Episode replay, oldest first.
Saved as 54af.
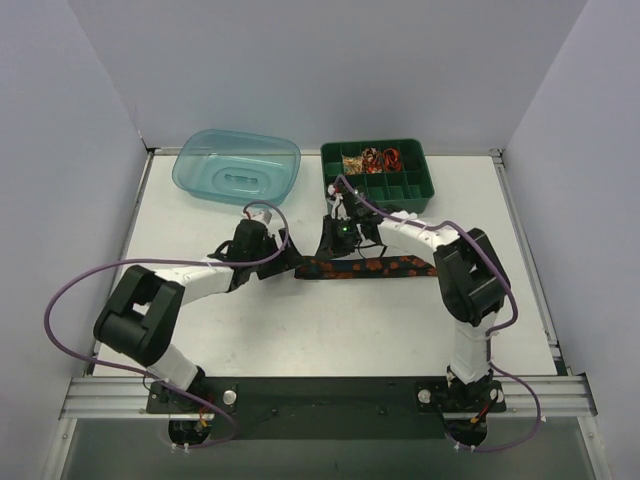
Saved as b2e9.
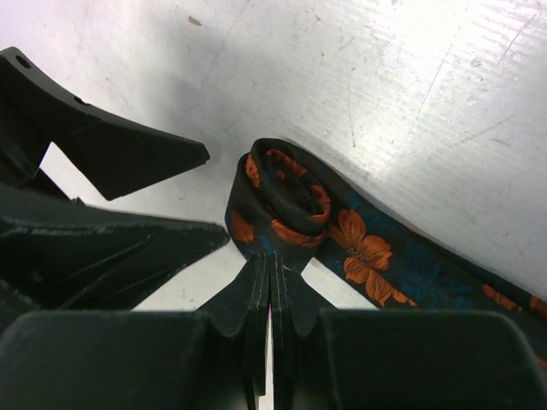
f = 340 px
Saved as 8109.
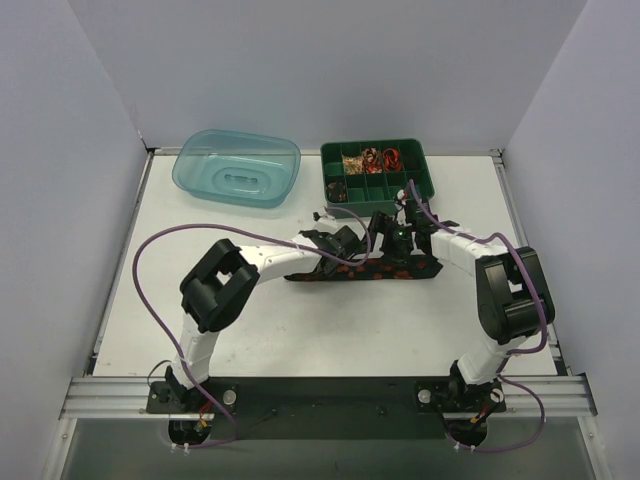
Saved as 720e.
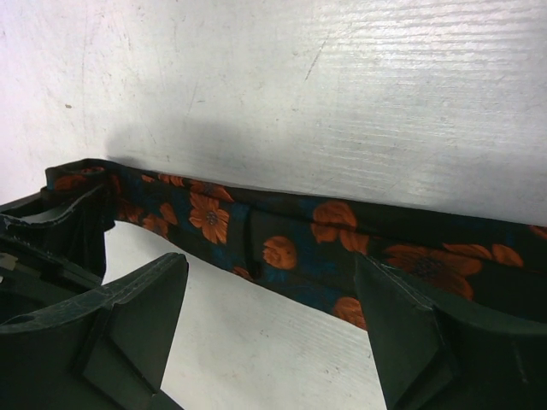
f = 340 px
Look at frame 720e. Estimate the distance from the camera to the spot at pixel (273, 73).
By my estimate, the spot at pixel (273, 73) is 16.7 centimeters from the camera.
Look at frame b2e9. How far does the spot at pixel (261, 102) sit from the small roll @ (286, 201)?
The small roll @ (286, 201) and the spot at pixel (261, 102) sit about 7.2 centimeters from each other.
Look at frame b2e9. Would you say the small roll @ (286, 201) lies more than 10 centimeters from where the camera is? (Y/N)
Y
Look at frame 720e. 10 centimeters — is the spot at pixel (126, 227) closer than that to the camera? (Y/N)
N
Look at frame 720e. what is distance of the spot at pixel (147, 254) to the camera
Looking through the camera, the spot at pixel (147, 254) is about 31.6 centimeters away.
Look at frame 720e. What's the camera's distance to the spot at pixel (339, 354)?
The estimated depth of the spot at pixel (339, 354) from the camera is 20.5 centimeters.
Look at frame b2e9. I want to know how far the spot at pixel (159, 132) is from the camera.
The estimated depth of the spot at pixel (159, 132) from the camera is 20.7 centimeters.
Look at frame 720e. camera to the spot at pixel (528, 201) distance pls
In camera coordinates, the spot at pixel (528, 201) has a depth of 12.0 centimeters.
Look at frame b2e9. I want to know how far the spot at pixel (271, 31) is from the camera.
The camera sees the spot at pixel (271, 31) at a depth of 18.3 centimeters.
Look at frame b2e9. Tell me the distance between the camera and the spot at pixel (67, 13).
The camera sees the spot at pixel (67, 13) at a depth of 30.0 centimeters.
